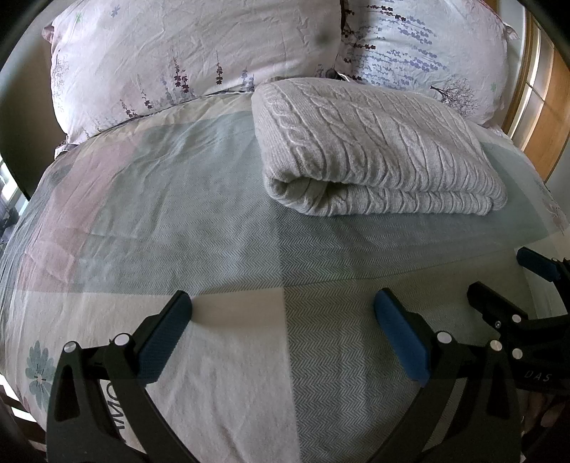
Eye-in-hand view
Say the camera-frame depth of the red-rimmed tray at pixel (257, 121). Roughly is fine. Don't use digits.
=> not in this picture
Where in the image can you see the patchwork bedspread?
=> (214, 232)
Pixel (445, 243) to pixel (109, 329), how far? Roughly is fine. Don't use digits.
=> twenty-three centimetres
